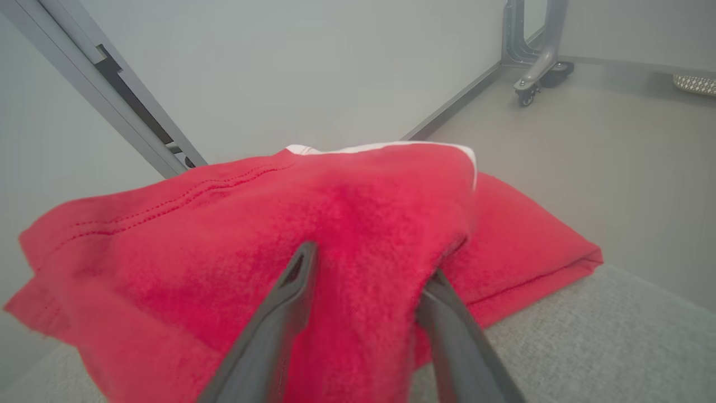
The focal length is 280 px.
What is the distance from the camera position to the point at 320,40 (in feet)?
1.587

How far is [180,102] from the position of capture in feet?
1.336

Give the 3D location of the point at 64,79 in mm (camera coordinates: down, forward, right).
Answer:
(-179, 320, -364)

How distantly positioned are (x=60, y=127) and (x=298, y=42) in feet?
1.190

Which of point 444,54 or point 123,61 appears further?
point 444,54

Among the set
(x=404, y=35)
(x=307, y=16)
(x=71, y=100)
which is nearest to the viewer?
(x=71, y=100)

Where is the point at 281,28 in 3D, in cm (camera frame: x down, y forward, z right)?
(-31.7, 44.0, -12.5)

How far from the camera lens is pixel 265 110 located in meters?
0.484

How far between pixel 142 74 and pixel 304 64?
0.808 feet

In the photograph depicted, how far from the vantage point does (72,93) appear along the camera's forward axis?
0.331m

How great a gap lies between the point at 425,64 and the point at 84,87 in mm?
635

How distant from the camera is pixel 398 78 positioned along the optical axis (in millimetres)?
620

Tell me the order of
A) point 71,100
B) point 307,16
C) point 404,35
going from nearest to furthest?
point 71,100 → point 307,16 → point 404,35

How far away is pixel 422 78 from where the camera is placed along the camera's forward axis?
2.178ft

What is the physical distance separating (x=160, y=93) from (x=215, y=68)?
0.286ft

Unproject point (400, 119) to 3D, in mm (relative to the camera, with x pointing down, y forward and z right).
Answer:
(-260, 684, 105)

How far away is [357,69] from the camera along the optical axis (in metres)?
0.552

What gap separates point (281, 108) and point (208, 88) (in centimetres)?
12.1

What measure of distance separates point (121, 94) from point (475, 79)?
82.4 cm

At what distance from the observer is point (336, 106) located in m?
0.562

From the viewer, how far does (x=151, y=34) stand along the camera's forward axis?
0.351 meters

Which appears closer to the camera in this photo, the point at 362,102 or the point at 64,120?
the point at 64,120
